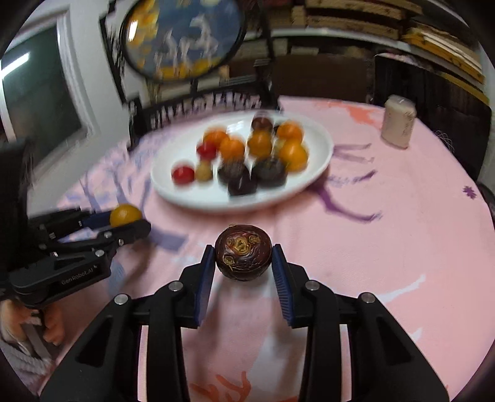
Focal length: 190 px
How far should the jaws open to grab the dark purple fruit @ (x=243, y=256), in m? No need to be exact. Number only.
0.04
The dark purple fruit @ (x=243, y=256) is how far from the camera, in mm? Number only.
113
